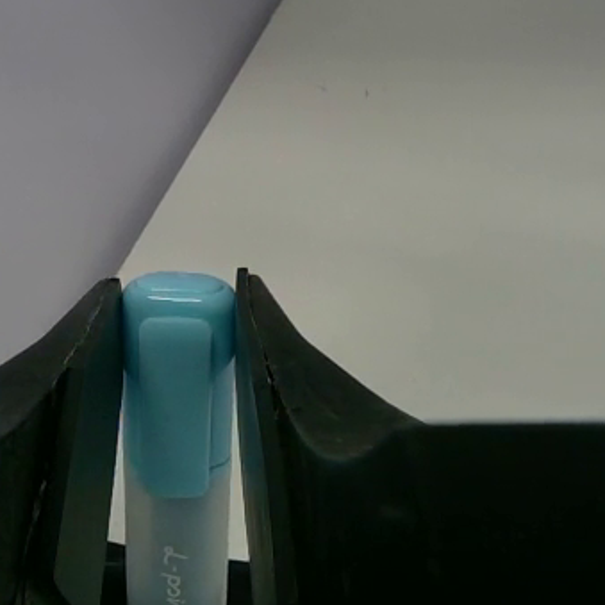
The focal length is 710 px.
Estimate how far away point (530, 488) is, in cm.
3.3
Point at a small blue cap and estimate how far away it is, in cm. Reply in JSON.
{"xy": [175, 314], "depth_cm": 13.7}
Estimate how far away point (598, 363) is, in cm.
37.6
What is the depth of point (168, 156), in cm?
73.8
